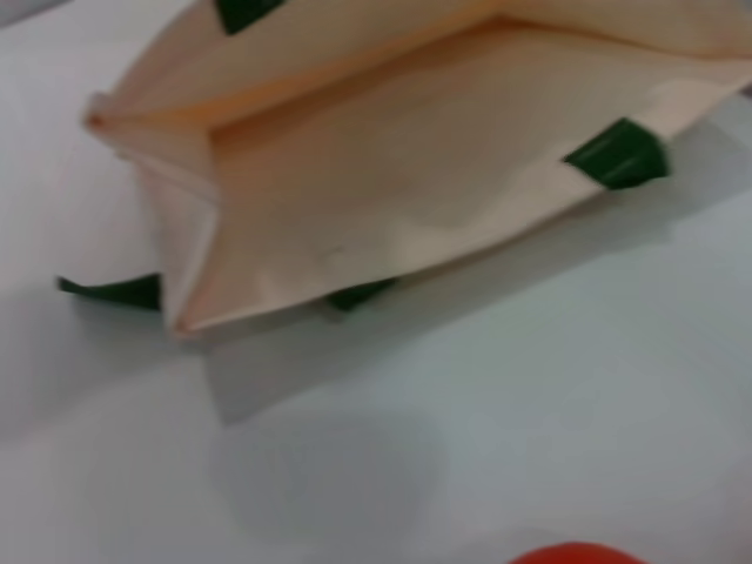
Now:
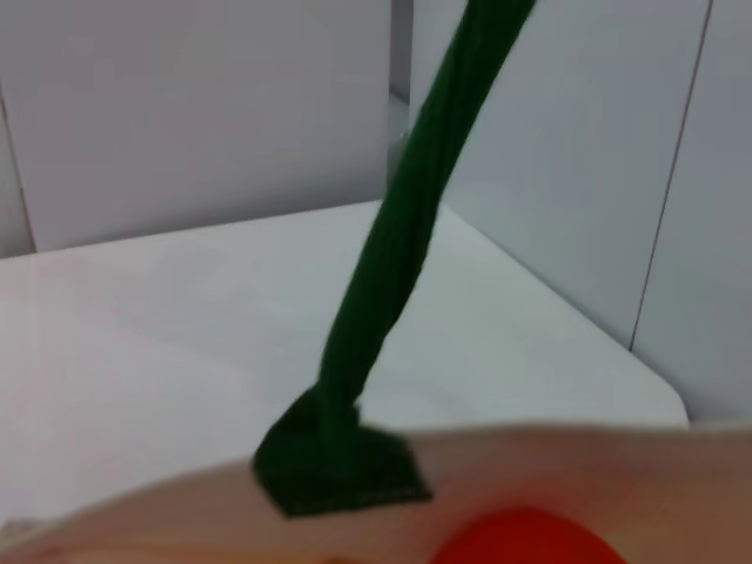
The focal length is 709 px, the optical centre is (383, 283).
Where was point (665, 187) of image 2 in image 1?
out of view
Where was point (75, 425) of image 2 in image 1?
[87, 167]
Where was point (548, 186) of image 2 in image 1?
out of view
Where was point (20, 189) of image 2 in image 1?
out of view
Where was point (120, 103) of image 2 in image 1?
out of view
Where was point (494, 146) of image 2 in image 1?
out of view
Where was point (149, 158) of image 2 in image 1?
out of view
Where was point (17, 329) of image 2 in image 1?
out of view
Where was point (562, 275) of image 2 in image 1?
out of view
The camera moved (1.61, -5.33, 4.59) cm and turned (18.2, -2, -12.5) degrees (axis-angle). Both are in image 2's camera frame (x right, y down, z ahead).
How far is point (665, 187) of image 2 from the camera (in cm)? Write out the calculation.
Same point in image 1: out of view, so can't triangulate
Depth by eye ≈ 49.3 cm
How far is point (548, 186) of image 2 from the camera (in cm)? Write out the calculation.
Same point in image 1: out of view, so can't triangulate
Depth by eye ≈ 62.1 cm
